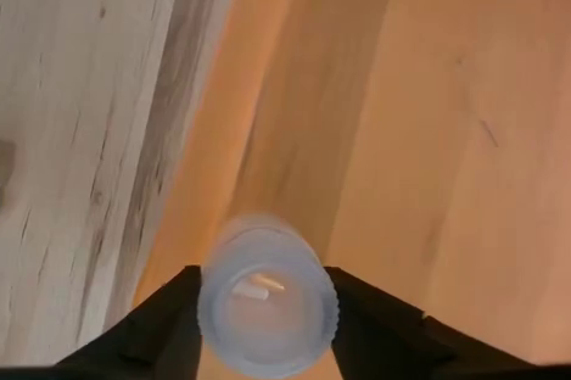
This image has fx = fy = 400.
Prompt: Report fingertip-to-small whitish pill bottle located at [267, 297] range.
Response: about 1.5 cm

